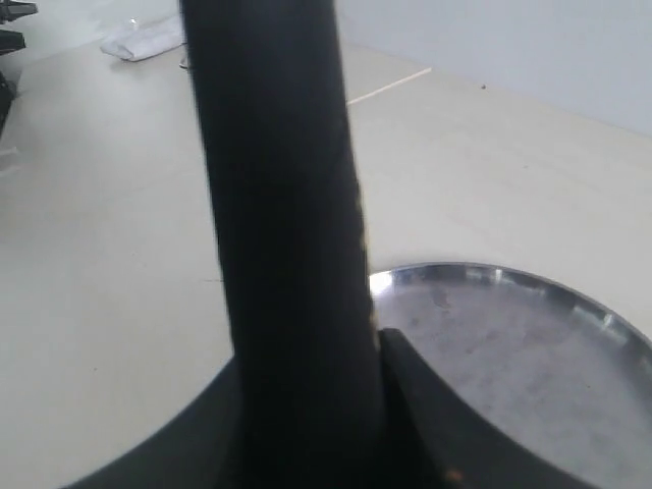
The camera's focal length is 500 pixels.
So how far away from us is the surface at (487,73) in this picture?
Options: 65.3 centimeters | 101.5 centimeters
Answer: 65.3 centimeters
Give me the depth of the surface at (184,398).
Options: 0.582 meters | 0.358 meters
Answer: 0.358 meters
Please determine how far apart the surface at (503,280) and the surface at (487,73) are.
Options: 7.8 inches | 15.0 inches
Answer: 15.0 inches
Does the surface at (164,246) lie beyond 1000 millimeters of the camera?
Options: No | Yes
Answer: No
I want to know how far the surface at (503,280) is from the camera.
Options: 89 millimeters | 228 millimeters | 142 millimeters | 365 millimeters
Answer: 365 millimeters
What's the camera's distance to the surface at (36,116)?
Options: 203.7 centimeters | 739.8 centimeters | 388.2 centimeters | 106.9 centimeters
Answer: 106.9 centimeters
